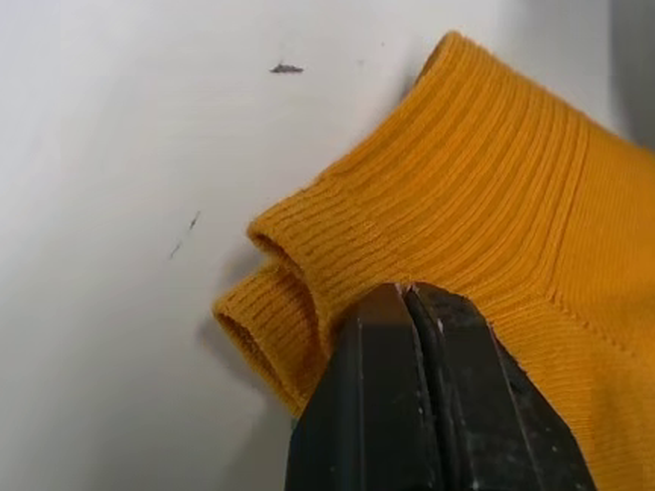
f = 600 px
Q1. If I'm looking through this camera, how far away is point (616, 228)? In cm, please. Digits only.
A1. 12.1

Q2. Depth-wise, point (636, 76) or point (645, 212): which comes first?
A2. point (645, 212)

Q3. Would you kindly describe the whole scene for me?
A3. A mustard-orange knitted item with ribbed edges lies on a pale, smooth surface. The black jaws of a gripper reach in from the bottom and overlap the fabric. A few small dark marks are visible on the surface to the left.

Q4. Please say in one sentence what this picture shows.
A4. The picture shows a black gripper at a mustard-orange knitted item resting on a whitish surface.

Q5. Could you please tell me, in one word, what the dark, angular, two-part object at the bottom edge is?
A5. Gripper

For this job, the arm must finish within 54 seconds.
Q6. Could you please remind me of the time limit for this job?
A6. 54 seconds

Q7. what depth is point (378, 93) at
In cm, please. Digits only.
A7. 14.7

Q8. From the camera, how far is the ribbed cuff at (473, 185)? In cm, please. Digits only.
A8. 11.6

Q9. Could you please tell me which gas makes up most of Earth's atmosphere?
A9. Nitrogen

